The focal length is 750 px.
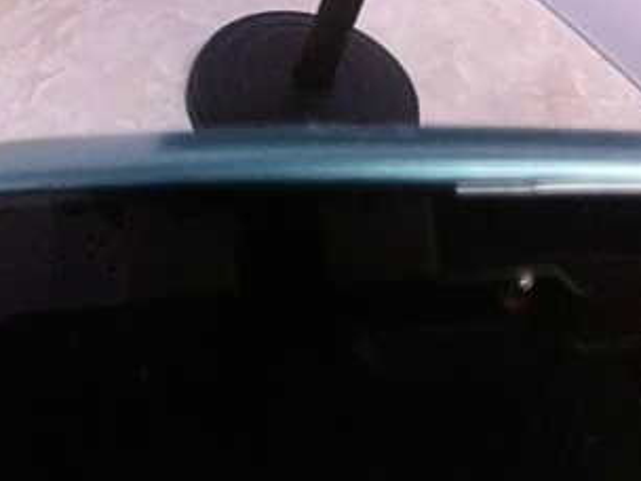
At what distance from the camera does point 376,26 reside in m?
0.408

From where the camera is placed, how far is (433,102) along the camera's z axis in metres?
0.385

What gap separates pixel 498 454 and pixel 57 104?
1.029 feet

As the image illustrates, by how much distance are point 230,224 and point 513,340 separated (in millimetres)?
19

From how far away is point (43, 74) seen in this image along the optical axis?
0.329 meters

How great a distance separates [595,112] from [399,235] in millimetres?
417

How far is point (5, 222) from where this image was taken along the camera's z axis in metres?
0.043

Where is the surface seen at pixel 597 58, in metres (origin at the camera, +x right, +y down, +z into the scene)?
(0.179, -0.121, 0.455)

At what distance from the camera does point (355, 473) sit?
0.161 feet

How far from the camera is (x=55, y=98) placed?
324 millimetres

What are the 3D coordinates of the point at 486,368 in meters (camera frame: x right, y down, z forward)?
(0.010, 0.008, 0.046)

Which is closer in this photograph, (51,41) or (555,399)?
(555,399)

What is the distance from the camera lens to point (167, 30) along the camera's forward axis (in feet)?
1.199

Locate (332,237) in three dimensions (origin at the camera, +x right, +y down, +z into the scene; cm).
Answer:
(0.1, 0.0, 4.3)

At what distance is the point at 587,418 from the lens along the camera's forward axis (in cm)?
4.7

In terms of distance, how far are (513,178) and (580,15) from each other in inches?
21.74

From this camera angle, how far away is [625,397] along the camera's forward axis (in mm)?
46

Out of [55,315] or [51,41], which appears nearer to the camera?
[55,315]
